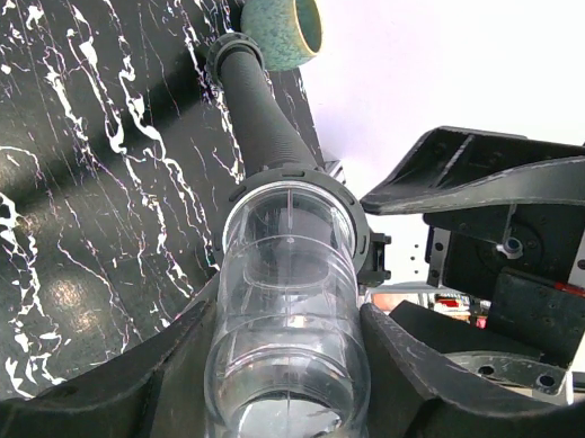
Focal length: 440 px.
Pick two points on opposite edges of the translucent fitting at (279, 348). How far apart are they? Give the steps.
True size ≈ 4.1 cm
Edge pixels: (211, 348), (363, 350)
Size in the image = sqrt((363 - 211)^2 + (350 - 348)^2) = 152 px
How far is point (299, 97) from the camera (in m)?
0.740
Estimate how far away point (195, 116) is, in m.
0.494
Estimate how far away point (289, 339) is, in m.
0.111
